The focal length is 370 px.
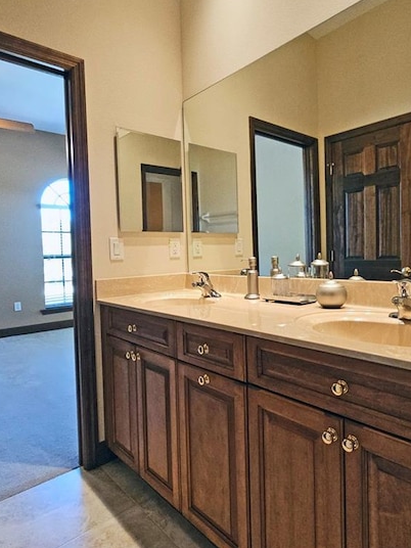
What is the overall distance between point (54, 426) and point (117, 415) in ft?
3.15

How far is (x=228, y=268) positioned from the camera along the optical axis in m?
2.07

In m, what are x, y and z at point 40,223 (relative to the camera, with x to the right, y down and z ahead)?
(-2.51, -0.80, 5.94)

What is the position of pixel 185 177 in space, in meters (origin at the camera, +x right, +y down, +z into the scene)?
(-0.11, -0.60, 2.29)

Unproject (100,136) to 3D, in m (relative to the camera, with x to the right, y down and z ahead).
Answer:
(-0.54, -0.73, 1.98)

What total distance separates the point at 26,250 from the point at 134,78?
4.44 meters

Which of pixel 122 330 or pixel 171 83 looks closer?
pixel 122 330

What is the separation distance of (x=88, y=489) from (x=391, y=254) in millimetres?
1753

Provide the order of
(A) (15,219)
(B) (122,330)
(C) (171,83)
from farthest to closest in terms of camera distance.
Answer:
(A) (15,219) > (C) (171,83) > (B) (122,330)

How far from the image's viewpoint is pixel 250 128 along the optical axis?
73.8 inches

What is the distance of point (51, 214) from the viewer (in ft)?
19.9

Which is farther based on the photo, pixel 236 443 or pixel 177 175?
pixel 177 175

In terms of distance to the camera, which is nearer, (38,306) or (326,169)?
(326,169)

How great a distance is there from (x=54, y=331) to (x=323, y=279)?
5.27 metres

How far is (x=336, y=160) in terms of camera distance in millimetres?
1480

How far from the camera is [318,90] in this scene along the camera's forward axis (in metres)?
1.52

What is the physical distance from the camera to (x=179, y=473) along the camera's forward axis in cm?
146

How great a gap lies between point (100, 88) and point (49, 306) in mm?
4711

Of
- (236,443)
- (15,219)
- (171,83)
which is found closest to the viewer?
(236,443)

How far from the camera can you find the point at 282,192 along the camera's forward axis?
1.74 m

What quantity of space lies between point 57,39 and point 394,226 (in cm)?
180

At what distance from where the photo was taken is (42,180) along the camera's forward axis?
232 inches

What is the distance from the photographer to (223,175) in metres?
2.09
